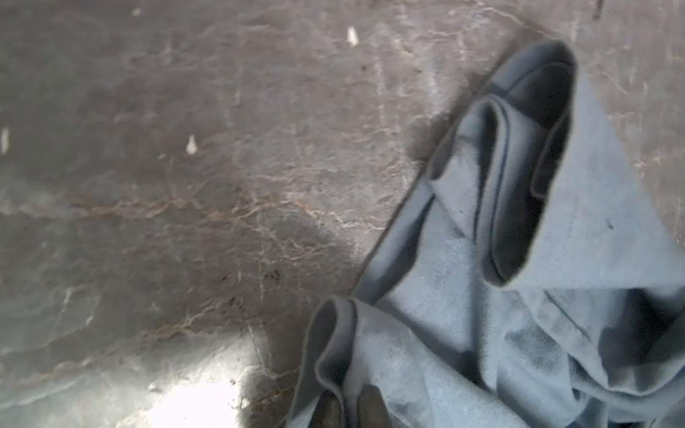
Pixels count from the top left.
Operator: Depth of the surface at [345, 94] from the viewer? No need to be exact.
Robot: 11 cm
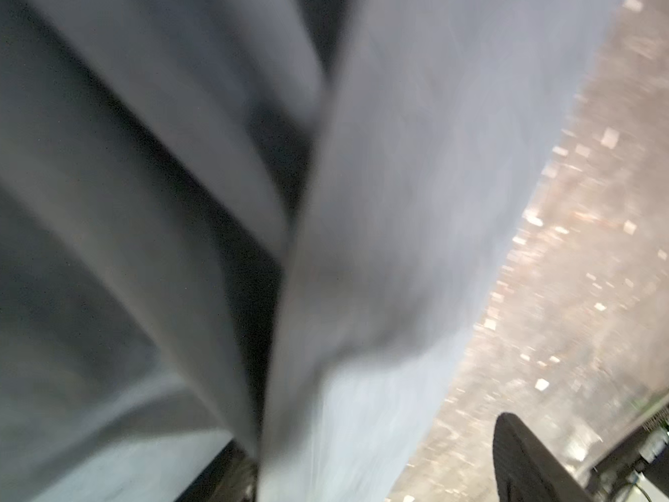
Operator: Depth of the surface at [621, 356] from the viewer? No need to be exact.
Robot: 22 cm
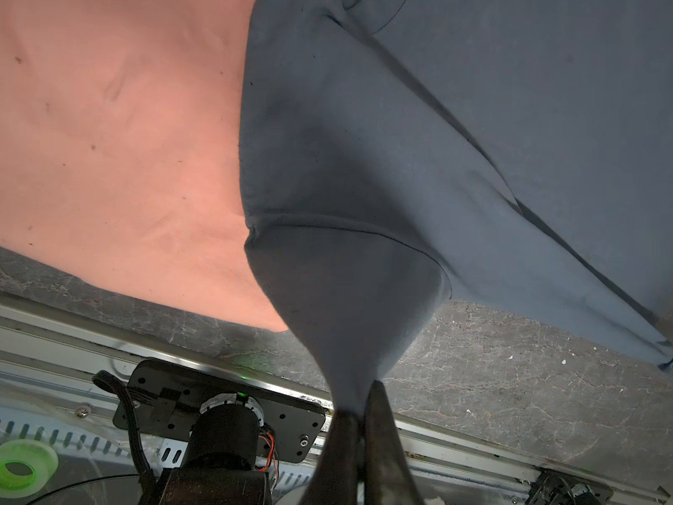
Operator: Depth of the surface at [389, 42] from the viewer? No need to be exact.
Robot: 24 cm
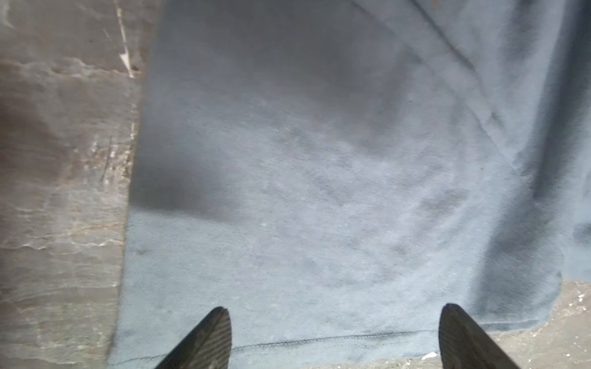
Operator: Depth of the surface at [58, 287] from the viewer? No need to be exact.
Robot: 13 cm
